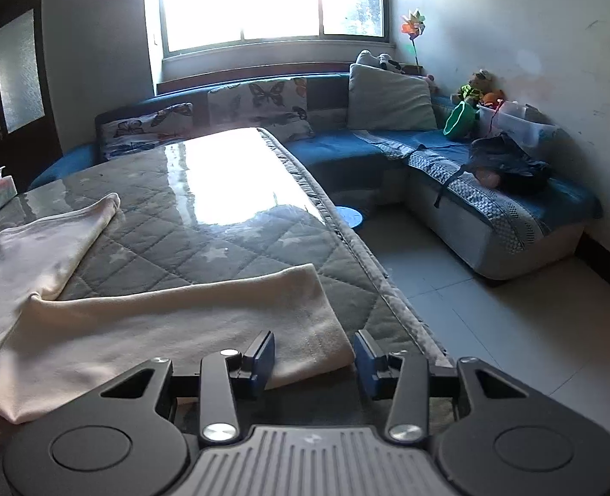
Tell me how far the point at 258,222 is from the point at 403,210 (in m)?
1.50

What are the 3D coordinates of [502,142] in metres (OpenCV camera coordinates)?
(0.886, -0.490, 1.174)

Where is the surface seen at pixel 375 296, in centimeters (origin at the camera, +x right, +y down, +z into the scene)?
(4.5, 3.1, 19.9)

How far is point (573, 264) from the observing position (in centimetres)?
121.5

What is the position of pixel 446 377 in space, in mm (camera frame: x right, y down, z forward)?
(43, 39, 84)

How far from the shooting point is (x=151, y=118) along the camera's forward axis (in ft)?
5.30

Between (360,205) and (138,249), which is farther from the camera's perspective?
(360,205)

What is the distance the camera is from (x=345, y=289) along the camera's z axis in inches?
8.18

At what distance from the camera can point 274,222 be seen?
11.39 inches

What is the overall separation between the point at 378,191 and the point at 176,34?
7.179 ft

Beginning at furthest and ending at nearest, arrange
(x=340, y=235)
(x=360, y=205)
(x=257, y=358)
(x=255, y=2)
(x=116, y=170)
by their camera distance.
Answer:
(x=255, y=2)
(x=360, y=205)
(x=116, y=170)
(x=340, y=235)
(x=257, y=358)

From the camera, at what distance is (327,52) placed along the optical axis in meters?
2.39

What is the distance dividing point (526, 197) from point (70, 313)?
137.2 cm

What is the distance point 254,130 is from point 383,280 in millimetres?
528

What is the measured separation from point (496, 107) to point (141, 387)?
1.93 meters

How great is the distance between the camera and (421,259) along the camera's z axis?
1.34 meters

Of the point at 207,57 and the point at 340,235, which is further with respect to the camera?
the point at 207,57

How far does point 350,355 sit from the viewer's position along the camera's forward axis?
0.15 metres

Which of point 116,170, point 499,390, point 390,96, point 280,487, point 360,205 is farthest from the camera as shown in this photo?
point 390,96

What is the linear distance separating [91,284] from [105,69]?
6.867 ft

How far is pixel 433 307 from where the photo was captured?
1090 millimetres

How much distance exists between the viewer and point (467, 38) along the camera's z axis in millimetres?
1613

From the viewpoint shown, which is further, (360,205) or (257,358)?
(360,205)
